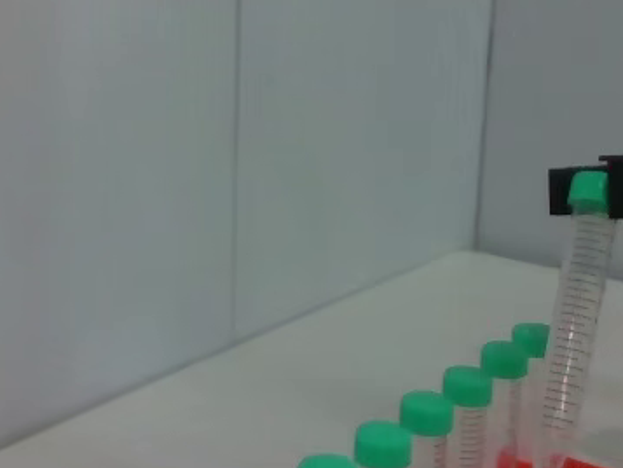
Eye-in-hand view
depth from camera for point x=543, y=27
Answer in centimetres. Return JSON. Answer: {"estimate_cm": 98.5}
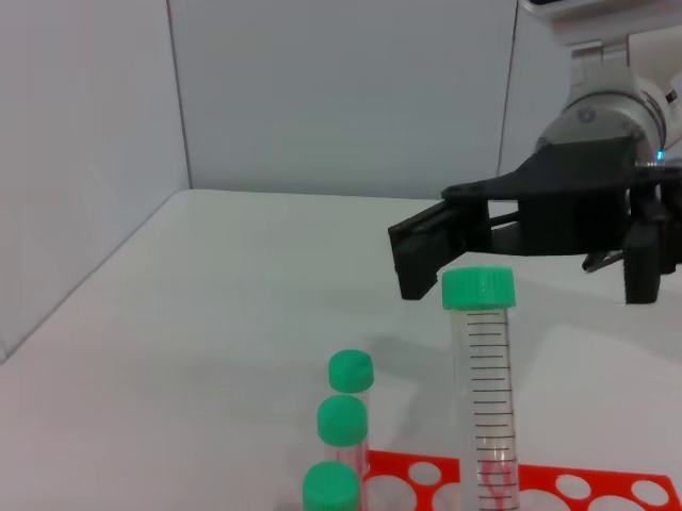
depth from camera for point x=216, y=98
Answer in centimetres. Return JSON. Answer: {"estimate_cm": 75.6}
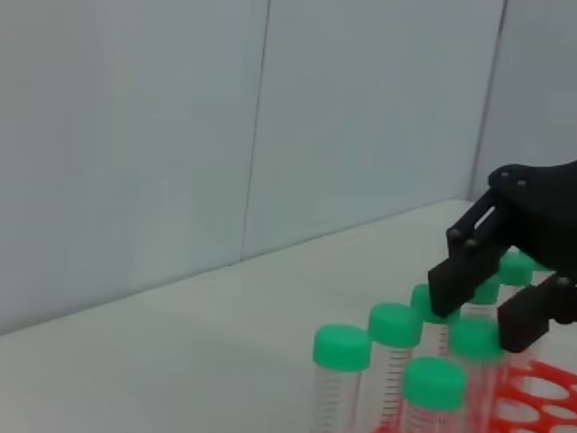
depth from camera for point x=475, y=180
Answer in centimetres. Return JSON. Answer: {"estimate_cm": 104.5}
